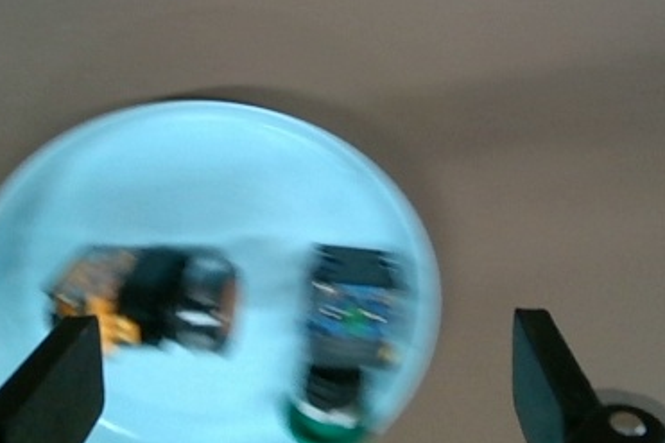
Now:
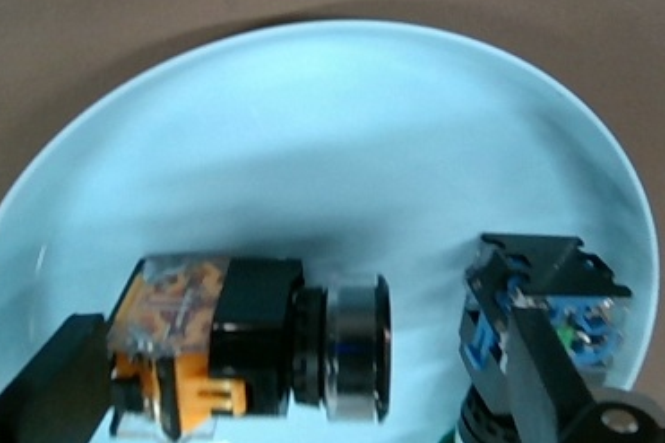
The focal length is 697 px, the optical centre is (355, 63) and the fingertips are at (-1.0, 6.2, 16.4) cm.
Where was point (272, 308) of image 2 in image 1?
[158, 279]
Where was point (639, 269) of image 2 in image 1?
[417, 274]
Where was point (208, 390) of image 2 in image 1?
[116, 327]
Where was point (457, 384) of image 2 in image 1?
[305, 354]
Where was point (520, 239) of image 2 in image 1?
[339, 249]
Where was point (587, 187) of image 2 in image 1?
[382, 218]
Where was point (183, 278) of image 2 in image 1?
[107, 259]
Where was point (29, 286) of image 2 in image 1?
[8, 256]
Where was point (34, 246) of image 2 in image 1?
[12, 231]
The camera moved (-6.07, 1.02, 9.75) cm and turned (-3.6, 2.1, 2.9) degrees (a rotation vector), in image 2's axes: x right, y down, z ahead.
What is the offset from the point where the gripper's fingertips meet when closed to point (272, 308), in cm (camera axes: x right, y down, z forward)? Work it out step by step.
In image 1: (158, 279)
Lens distortion: small
With the camera's turn undone = (158, 279) rotated by (3.6, -2.1, -2.9) degrees = (144, 244)
Parallax in x = 144 - 272 = -128 px
Pixels from centre = 144 - 355 = -211 px
Depth = (focal length * move right - pixels from centre * move ahead) / parallax = (697 * (-6.07) - (-211) * 9.75) / (-128) = (-4230.79 - (-2057.25)) / (-128) = -2173.54 / (-128) = 17.0 cm
Right of the camera = (x - centre x) * depth / focal length = (272 - 355) * 17.0 / 697 = -2.0 cm
Down from the camera = (y - centre y) * depth / focal length = (308 - 63) * 17.0 / 697 = 6.0 cm
Offset = (right, down, depth) - fingertips = (-2.0, 6.0, 17.0) - (-1.0, 6.2, 16.4) = (-1.0, -0.2, 0.6) cm
Between the fingers? maybe
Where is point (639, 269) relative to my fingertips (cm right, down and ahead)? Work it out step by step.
In image 1: (417, 274)
Lens distortion: small
With the camera's turn undone = (417, 274) rotated by (3.6, -2.1, -2.9) degrees = (400, 224)
Parallax in x = 400 - 639 = -239 px
Pixels from centre = 400 - 355 = 45 px
Depth = (focal length * move right - pixels from centre * move ahead) / parallax = (697 * (-6.07) - 45 * 9.75) / (-239) = (-4230.79 - 438.75) / (-239) = -4669.54 / (-239) = 19.5 cm
Right of the camera = (x - centre x) * depth / focal length = (639 - 355) * 19.5 / 697 = 7.9 cm
Down from the camera = (y - centre y) * depth / focal length = (269 - 63) * 19.5 / 697 = 5.8 cm
Offset = (right, down, depth) - fingertips = (7.9, 5.8, 19.5) - (-1.0, 6.2, 16.4) = (8.9, -0.4, 3.1) cm
Between the fingers? no
